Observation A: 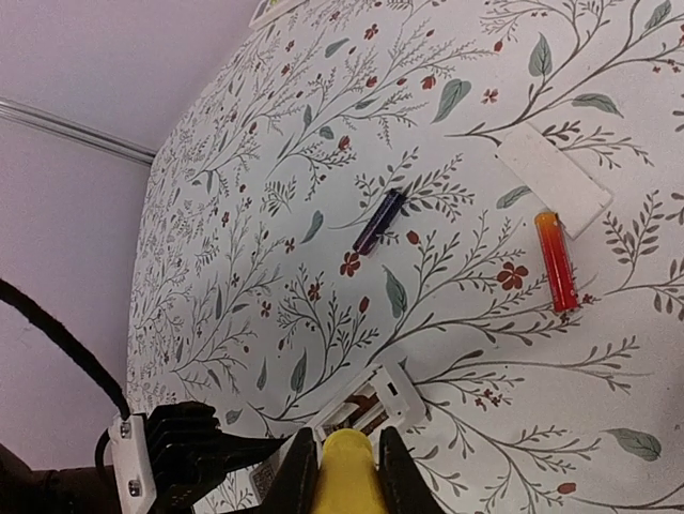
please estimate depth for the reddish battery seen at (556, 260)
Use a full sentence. As far as I can tell, the reddish battery seen at (556, 260) is 13.5 centimetres from the camera.
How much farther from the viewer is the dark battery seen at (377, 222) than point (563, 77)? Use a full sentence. The dark battery seen at (377, 222) is more remote from the camera than point (563, 77) by 6.3 centimetres.
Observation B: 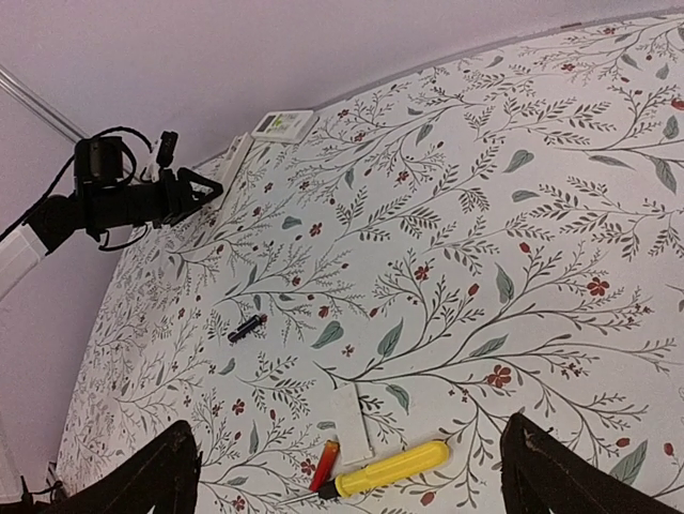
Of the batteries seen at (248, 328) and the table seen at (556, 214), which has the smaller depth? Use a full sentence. From the camera's viewpoint, the closer of the batteries seen at (248, 328) and the table seen at (556, 214) is the table.
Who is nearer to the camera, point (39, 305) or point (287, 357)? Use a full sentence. Comparing point (39, 305) and point (287, 357), the smaller distance from the camera belongs to point (287, 357).
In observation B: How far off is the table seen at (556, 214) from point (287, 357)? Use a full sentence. From point (287, 357) to the table seen at (556, 214) it is 25.9 centimetres.
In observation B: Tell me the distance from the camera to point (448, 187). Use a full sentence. From the lens, point (448, 187) is about 31.7 centimetres away.
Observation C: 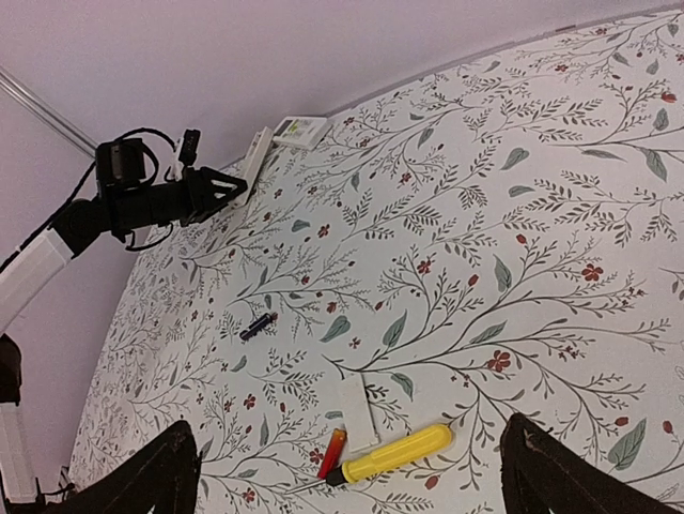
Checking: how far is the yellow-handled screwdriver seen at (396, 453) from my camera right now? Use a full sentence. From where the picture was taken, the yellow-handled screwdriver seen at (396, 453) is about 21.8 centimetres away.
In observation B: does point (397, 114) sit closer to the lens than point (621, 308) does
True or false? False
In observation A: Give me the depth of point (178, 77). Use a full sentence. The camera sees point (178, 77) at a depth of 58.1 centimetres.
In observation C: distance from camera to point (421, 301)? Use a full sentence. As far as I can tell, point (421, 301) is 28.7 centimetres from the camera.
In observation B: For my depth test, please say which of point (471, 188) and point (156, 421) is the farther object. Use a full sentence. Between point (156, 421) and point (471, 188), the one that lies farther from the camera is point (156, 421).
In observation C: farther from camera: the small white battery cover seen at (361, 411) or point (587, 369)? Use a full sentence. Between the small white battery cover seen at (361, 411) and point (587, 369), the more distant from the lens is the small white battery cover seen at (361, 411).
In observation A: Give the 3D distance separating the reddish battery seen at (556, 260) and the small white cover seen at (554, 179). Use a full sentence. As the crow flies, the reddish battery seen at (556, 260) to the small white cover seen at (554, 179) is 4.0 centimetres.
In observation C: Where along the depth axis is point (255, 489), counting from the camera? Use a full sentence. Point (255, 489) appears at a camera distance of 28.1 centimetres.
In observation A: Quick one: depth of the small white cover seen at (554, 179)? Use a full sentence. The small white cover seen at (554, 179) is at a depth of 14.6 centimetres.
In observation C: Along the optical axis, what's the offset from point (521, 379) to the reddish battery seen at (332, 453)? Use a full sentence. Depth-wise, the reddish battery seen at (332, 453) exceeds point (521, 379) by 4.3 centimetres.
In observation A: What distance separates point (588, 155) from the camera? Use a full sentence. Along the camera's viewing axis, point (588, 155) is 13.8 centimetres out.
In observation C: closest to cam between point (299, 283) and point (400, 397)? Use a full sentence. Of point (299, 283) and point (400, 397), the shallower in depth is point (400, 397).
